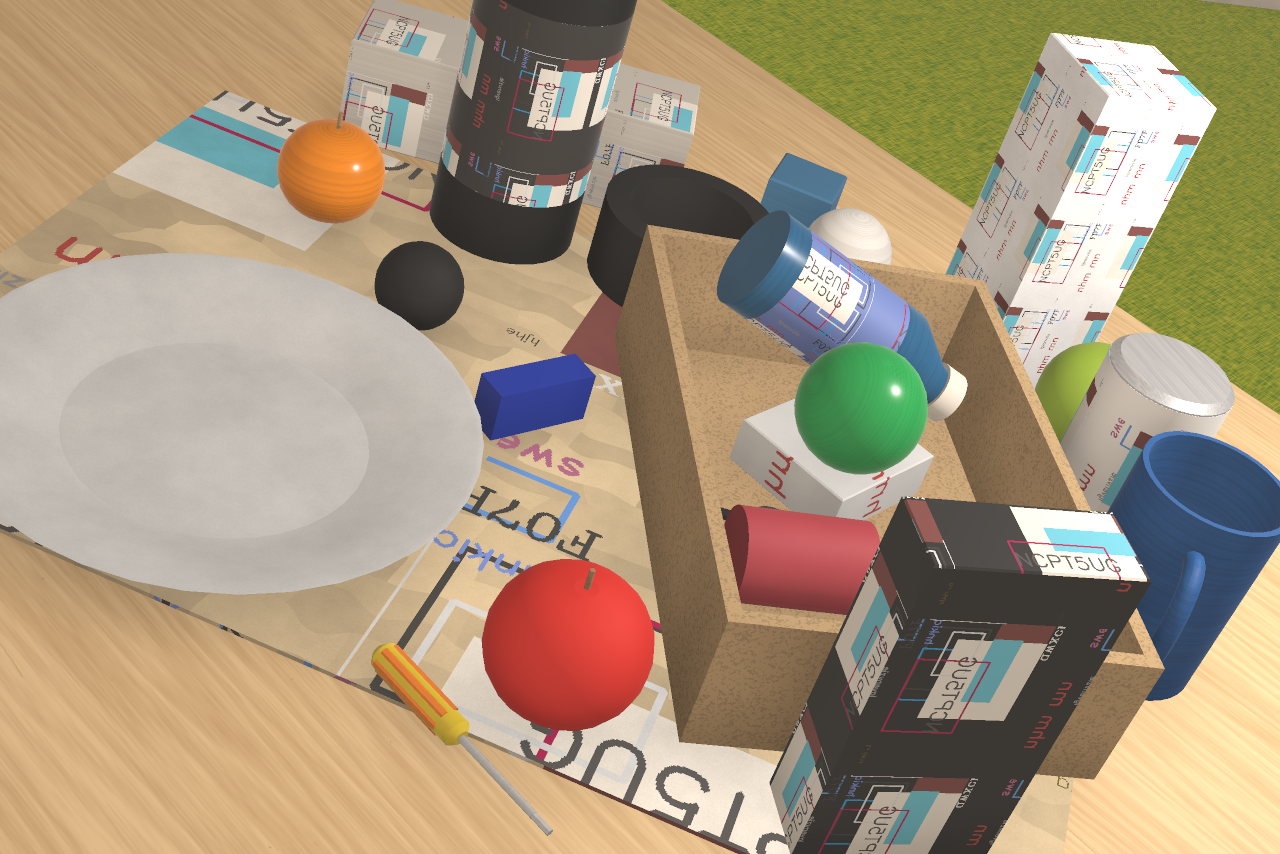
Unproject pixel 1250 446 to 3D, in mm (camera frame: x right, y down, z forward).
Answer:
(380, 12, 1048)

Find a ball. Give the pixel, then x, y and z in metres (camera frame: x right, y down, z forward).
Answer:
(420, 284), at (-0.115, -0.075, 0.882)

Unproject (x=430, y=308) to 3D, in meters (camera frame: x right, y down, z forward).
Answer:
(-0.110, -0.062, 0.887)

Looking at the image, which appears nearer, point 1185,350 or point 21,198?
point 1185,350

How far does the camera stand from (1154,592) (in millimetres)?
792

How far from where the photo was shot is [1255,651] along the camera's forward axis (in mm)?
887

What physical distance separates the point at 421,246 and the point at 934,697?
0.391 m

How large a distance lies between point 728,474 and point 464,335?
166 millimetres

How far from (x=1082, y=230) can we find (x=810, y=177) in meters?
0.202

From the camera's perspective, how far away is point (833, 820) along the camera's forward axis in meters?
0.684

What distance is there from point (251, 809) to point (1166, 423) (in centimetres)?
46.9

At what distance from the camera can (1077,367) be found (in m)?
0.949

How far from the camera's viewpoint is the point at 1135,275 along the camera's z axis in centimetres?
284.3

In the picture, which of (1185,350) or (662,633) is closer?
(662,633)

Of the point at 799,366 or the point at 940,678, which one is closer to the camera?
the point at 940,678

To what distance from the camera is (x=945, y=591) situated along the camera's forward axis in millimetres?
606

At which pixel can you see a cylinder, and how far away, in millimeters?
(799, 558), 780 millimeters

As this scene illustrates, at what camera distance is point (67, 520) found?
720 millimetres

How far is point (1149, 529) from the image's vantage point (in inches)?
30.83
